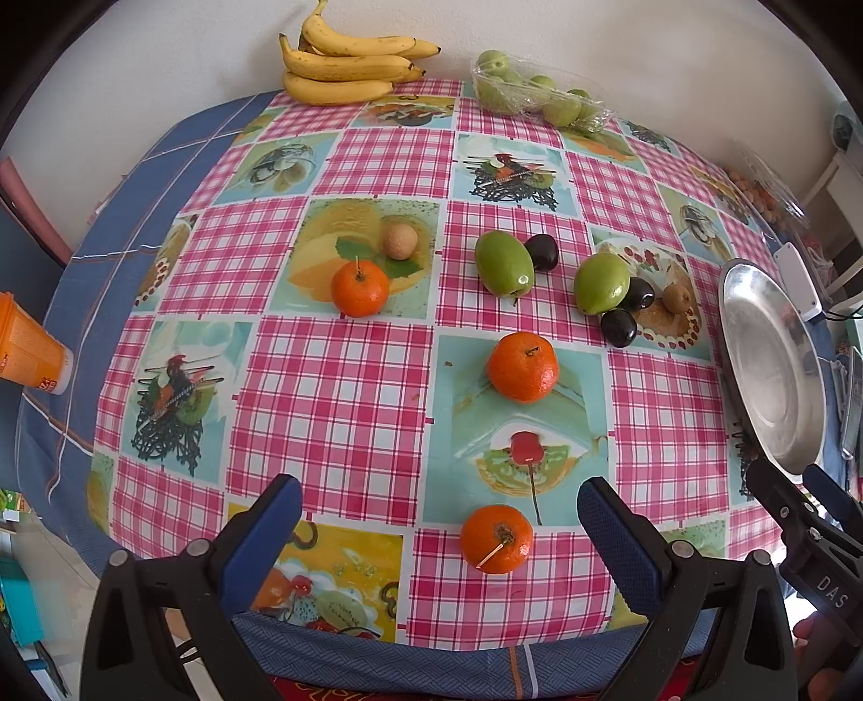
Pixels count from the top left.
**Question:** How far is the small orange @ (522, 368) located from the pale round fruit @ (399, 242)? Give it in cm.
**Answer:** 11.7

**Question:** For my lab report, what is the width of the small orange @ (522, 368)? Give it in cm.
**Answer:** 3.8

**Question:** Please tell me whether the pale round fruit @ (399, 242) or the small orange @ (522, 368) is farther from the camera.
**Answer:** pale round fruit

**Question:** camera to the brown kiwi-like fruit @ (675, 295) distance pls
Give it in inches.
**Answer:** 8.1

